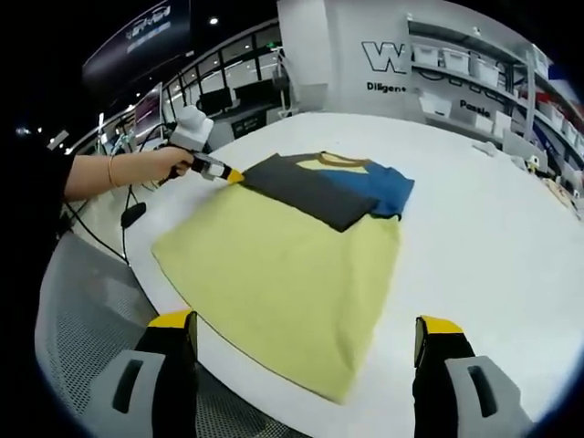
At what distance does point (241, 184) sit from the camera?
39.7 cm

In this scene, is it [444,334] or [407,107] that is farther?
[407,107]

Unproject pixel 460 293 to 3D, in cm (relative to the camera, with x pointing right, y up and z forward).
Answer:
(18.4, -7.6, 16.0)

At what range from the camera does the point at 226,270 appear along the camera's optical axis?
0.760 feet

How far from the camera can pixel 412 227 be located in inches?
9.77

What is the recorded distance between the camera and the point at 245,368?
14.0 cm

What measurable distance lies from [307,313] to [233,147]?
68.1cm

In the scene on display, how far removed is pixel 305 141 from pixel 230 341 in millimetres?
582

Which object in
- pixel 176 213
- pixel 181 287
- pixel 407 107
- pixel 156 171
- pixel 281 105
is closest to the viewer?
pixel 181 287

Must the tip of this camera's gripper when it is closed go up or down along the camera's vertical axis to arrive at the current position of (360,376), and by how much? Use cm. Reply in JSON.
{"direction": "down", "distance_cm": 7.3}

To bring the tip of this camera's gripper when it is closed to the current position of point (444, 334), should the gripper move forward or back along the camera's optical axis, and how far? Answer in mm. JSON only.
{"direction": "back", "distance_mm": 62}

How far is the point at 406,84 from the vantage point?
166.5 cm

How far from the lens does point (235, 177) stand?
0.373m

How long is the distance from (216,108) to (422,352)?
3142 mm

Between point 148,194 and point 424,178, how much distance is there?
802 millimetres

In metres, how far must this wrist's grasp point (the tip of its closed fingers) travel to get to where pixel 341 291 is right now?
0.073

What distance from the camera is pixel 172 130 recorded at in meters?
0.260

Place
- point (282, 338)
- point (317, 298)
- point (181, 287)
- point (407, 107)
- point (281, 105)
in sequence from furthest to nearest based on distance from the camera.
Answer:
point (281, 105) > point (407, 107) > point (181, 287) > point (317, 298) > point (282, 338)

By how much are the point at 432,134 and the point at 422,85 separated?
6.297 ft

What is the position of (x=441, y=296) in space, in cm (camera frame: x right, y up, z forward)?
(15.5, -7.6, 16.5)

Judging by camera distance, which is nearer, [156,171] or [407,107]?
[156,171]

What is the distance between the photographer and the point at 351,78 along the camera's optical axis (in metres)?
1.948

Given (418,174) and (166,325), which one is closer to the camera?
(166,325)

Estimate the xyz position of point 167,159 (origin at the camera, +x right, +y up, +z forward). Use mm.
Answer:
(-235, 120, 258)

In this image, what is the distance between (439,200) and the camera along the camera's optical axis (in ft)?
0.950

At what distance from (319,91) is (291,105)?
0.557 metres

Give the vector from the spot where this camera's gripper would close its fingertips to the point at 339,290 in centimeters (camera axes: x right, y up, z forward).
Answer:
(2.8, -1.1, 6.8)
